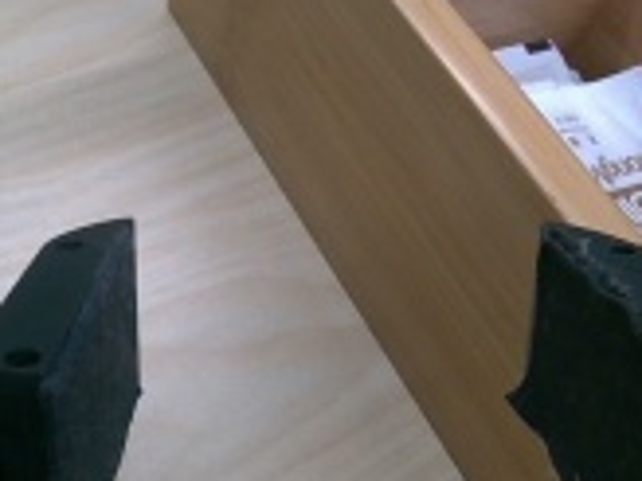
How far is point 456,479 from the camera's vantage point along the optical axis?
19.8 cm

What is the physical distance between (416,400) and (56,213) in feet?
0.326

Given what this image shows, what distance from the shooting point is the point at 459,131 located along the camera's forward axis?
0.166 metres

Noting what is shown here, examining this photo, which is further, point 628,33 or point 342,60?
point 628,33

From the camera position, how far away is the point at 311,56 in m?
0.202

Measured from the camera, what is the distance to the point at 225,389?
0.638ft

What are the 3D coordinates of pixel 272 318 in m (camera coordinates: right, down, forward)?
(-0.012, 0.019, 0.208)

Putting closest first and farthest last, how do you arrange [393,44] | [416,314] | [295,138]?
[393,44] < [416,314] < [295,138]

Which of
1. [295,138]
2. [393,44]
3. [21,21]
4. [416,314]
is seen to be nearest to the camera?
[393,44]

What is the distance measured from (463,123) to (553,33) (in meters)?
0.072

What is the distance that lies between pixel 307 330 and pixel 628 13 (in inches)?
4.45

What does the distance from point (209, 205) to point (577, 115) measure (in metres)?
0.093

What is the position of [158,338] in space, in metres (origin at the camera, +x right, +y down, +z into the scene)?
(-0.038, 0.023, 0.197)

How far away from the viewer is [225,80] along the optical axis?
24.0 cm

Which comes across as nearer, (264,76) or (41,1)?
(264,76)

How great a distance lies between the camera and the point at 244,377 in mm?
198

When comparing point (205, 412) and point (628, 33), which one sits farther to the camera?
point (628, 33)

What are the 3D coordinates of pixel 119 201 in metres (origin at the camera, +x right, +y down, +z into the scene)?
(-0.052, -0.010, 0.215)

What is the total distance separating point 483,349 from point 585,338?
0.288ft

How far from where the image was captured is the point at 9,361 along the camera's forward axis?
7.1cm

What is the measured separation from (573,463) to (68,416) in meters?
0.055

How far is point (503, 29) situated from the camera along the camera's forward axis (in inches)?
8.12

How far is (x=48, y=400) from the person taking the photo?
69 millimetres
